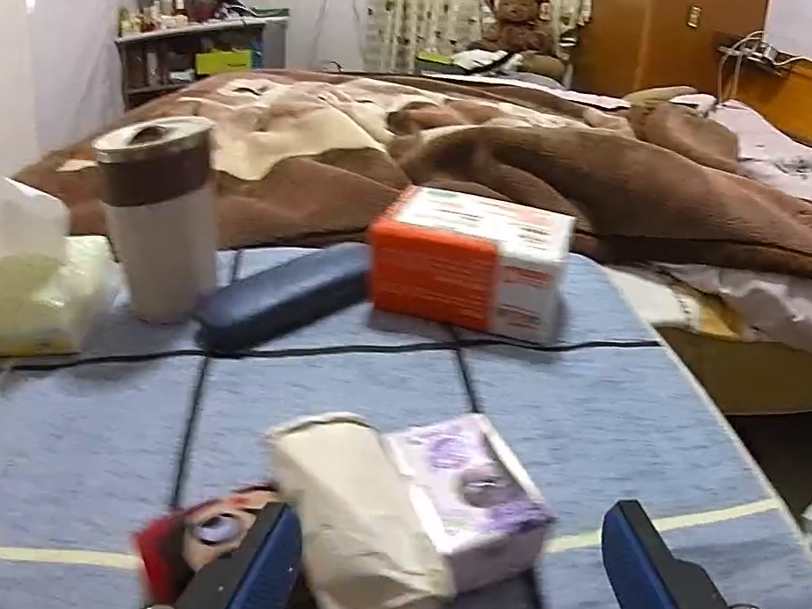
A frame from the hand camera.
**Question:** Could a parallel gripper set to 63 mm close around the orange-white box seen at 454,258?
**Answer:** No.

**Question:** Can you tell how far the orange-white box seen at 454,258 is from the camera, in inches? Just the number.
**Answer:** 13.5

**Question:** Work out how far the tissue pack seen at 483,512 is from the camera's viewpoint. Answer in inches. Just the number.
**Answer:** 8.2

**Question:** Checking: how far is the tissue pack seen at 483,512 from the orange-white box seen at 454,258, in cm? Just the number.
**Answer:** 18.5

